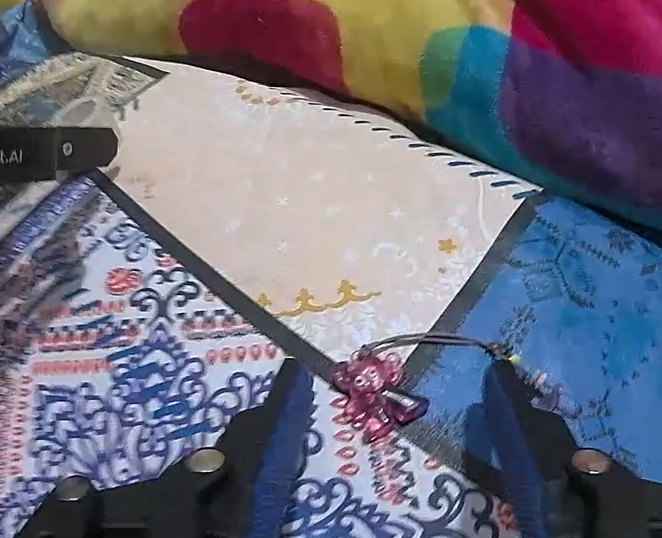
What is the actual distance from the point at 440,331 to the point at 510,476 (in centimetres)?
6.2

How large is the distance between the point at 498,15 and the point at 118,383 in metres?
0.252

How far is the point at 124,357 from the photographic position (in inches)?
5.88

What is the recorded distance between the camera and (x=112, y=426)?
0.443ft

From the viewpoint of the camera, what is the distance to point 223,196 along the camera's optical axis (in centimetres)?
18.8

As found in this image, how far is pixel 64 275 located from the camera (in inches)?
6.87

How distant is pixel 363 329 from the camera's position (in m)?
0.146

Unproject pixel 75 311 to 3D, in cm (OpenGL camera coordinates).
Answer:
(-10.2, -1.7, -16.3)

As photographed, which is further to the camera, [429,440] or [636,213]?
[636,213]

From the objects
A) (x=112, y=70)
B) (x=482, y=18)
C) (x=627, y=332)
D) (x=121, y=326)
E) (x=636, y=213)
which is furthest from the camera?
(x=112, y=70)

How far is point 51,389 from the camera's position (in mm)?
144

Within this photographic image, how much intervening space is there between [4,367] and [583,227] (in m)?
0.239

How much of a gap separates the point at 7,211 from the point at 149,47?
0.596 feet

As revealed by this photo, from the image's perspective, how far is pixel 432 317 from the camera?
0.478 ft

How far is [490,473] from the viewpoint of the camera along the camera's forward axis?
4.50 inches

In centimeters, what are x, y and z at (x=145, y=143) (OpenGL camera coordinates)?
(-9.6, 6.3, -21.8)

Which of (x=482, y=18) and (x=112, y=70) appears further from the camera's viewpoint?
(x=112, y=70)

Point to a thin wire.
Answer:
(437, 338)
